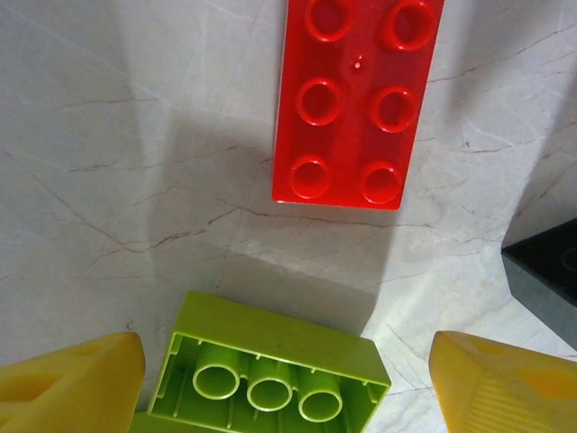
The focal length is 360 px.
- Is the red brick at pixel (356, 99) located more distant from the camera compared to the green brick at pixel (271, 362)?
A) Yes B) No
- B
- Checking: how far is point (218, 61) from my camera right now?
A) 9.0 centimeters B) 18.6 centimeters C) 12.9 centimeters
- A
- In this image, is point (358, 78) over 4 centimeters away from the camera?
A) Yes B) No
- A
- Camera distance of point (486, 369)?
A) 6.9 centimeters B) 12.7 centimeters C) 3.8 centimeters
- A
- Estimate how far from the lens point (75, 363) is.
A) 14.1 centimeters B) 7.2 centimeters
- B
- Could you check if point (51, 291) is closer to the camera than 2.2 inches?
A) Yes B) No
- B
